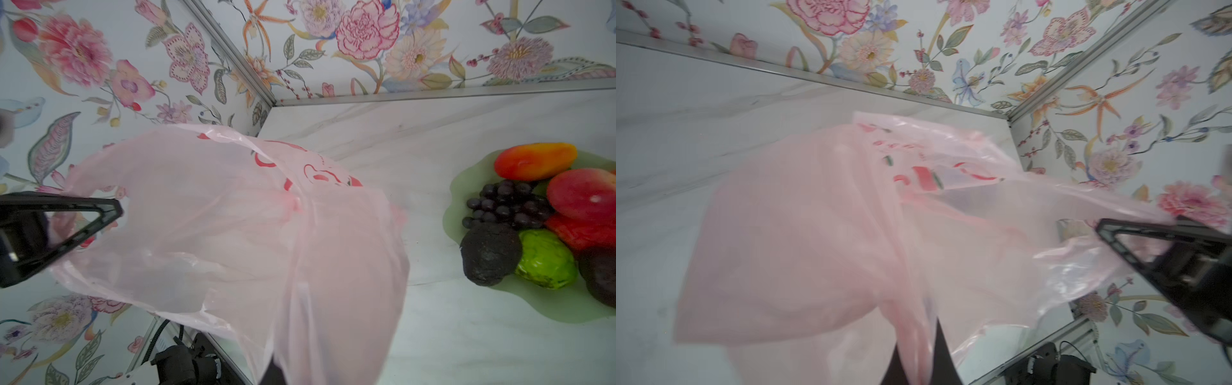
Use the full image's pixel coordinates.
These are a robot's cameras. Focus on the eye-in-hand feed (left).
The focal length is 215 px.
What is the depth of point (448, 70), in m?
0.50
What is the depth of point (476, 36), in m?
0.43
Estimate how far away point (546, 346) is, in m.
0.28
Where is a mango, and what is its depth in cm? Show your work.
Location: (533, 159)
Edge pixels: (534, 144), (536, 180)
Apparent size = √((536 − 534)² + (180 − 144)²) = 36 px
Physical size ≈ 4.8 cm
Distance from the camera = focal length × physical size ÷ apparent size = 215 × 4.8 ÷ 36 = 28.7 cm
